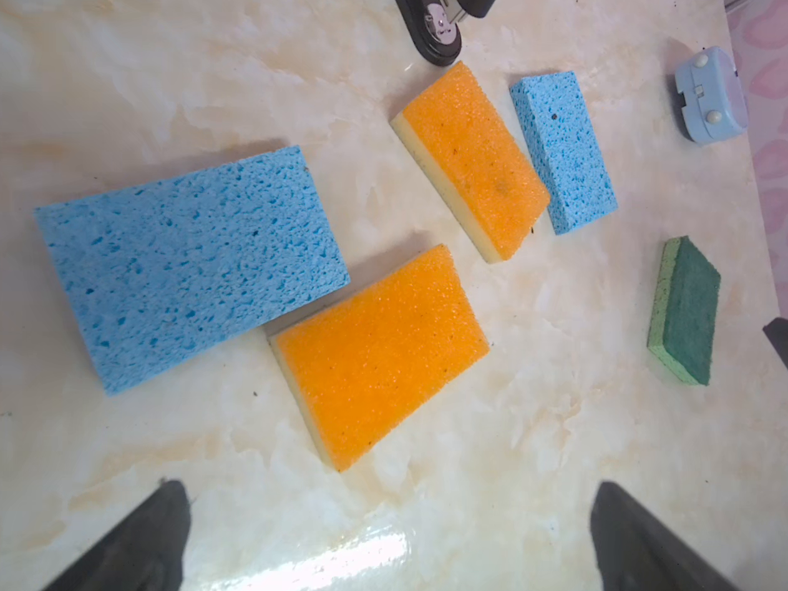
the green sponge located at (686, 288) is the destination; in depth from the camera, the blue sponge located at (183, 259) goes farther
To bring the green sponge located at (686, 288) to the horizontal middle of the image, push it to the left.
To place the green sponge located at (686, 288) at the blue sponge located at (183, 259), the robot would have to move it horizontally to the left in the image.
